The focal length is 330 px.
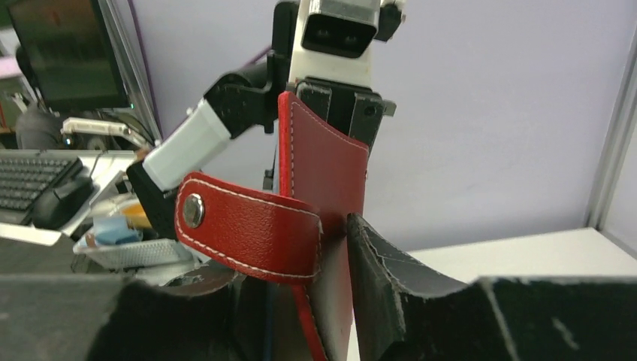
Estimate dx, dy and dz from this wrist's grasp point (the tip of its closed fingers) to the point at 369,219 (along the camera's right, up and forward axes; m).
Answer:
(0.134, -0.078, 0.675)

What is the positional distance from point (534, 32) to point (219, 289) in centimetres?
78.4

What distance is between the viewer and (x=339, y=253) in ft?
0.465

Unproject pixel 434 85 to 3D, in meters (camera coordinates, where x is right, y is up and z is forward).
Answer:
(0.246, 0.201, 0.676)

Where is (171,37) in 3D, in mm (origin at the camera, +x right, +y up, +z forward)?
(-284, 281, 631)

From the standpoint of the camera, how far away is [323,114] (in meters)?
0.211

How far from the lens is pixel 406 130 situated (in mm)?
720

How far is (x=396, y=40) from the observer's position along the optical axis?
2.087 ft

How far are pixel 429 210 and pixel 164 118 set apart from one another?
0.659 m

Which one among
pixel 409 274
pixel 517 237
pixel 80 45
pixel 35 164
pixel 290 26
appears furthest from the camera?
pixel 517 237

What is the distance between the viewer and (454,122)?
71.2 centimetres

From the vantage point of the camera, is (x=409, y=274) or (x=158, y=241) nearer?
(x=409, y=274)

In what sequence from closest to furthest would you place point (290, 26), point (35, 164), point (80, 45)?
point (290, 26), point (80, 45), point (35, 164)

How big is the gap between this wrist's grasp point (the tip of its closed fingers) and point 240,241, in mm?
67

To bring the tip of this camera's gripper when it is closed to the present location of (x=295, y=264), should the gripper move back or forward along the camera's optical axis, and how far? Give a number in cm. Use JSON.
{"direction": "back", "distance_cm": 6.1}

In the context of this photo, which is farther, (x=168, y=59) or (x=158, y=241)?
(x=158, y=241)

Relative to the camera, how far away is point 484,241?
0.812 m

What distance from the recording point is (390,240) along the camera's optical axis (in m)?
0.854

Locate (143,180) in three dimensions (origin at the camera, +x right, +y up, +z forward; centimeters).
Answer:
(-23.5, 0.2, 43.7)

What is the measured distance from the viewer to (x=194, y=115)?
37.0 cm

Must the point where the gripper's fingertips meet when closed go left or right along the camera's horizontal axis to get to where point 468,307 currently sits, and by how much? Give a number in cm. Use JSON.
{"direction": "right", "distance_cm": 1.9}

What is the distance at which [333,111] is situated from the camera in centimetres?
22.1

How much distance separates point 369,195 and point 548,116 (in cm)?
42.7

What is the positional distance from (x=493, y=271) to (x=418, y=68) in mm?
474

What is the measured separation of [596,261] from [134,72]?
1.048m

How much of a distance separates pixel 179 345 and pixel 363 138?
189 millimetres

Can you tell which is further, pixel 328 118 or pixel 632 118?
pixel 632 118
